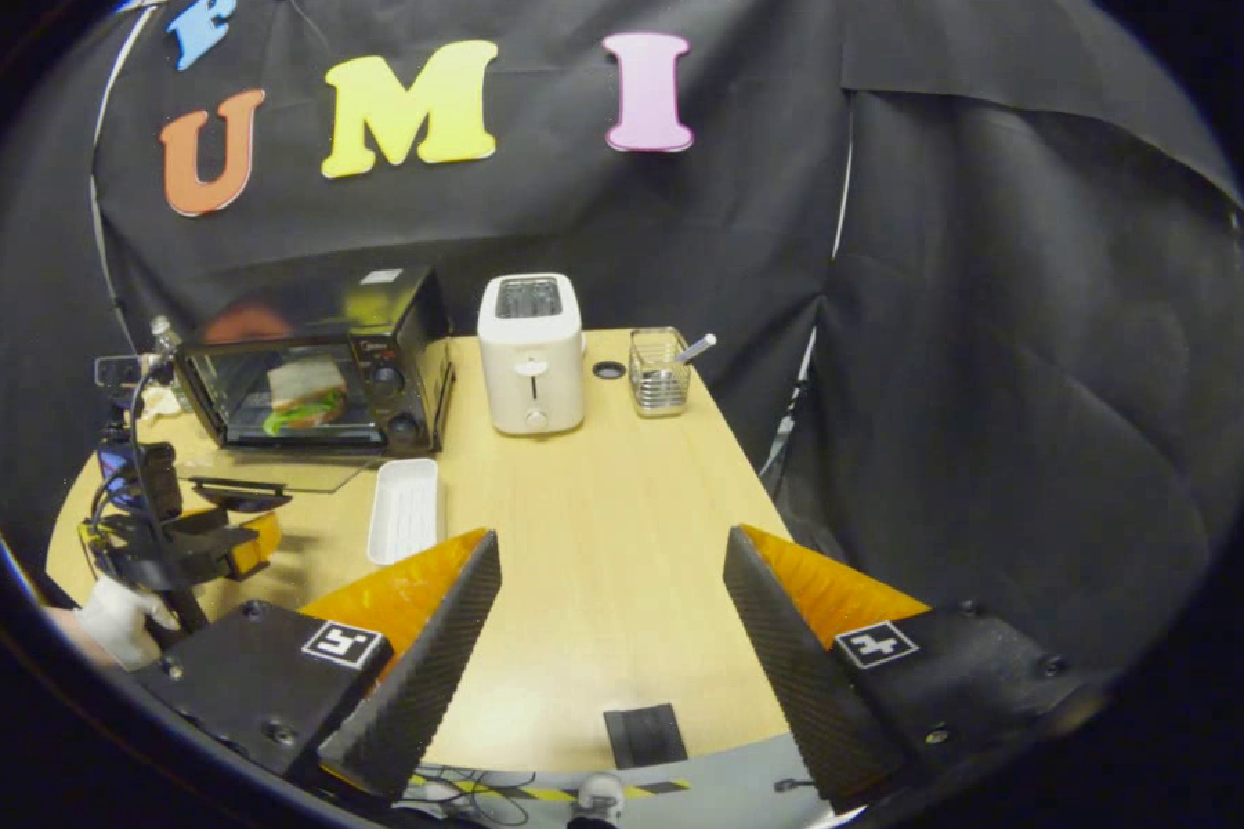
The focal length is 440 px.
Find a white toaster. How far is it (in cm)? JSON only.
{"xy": [528, 318], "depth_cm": 48.4}
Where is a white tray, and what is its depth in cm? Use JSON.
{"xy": [405, 532], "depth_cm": 36.9}
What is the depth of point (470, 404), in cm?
57.8
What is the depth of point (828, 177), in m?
0.736
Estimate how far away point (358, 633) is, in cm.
6.6
